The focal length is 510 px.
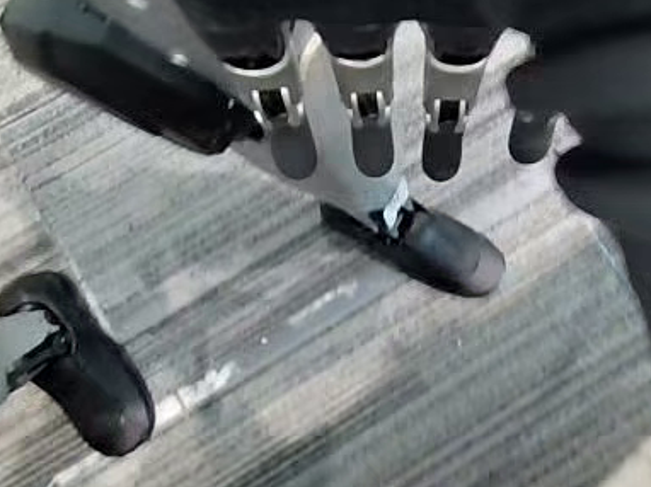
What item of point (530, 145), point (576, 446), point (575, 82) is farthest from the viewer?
point (576, 446)

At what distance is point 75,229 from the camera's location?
2.267ft

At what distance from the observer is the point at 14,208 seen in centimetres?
70.7

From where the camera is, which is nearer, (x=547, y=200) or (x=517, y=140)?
(x=517, y=140)

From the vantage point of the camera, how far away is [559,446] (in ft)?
1.871

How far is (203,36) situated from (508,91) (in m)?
0.067

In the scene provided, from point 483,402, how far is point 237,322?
0.303 meters

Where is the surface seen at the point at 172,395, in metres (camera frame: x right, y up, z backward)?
(-0.174, -0.177, -0.650)

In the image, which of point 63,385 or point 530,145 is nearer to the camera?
point 530,145

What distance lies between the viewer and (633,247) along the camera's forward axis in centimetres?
6.8

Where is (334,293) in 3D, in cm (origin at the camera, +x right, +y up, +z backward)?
(1.3, -6.0, -62.9)

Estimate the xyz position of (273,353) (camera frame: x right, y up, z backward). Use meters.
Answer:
(-0.059, -0.129, -0.634)

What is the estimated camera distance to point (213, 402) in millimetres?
641

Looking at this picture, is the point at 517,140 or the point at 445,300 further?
the point at 445,300

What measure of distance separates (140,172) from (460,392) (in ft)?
1.567

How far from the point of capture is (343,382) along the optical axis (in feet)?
2.025

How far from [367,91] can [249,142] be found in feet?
0.261

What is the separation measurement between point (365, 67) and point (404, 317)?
48.8 centimetres

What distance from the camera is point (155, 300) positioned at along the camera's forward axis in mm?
665

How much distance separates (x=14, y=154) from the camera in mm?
715

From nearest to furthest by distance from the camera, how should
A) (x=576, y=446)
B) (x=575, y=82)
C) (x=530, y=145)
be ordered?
(x=575, y=82) < (x=530, y=145) < (x=576, y=446)

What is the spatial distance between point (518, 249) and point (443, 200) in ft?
0.356

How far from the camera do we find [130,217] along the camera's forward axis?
68.1 cm
